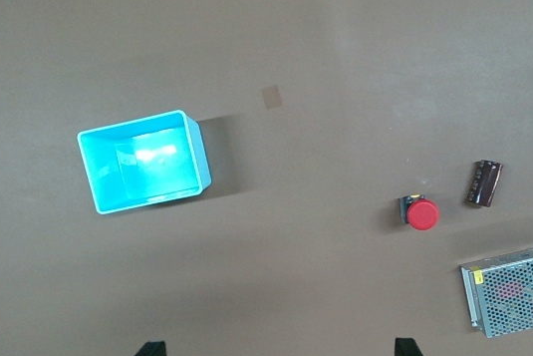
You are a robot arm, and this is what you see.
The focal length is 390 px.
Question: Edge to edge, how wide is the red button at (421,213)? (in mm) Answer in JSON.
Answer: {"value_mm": 39}

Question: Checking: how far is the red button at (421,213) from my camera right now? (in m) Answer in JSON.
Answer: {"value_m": 0.472}

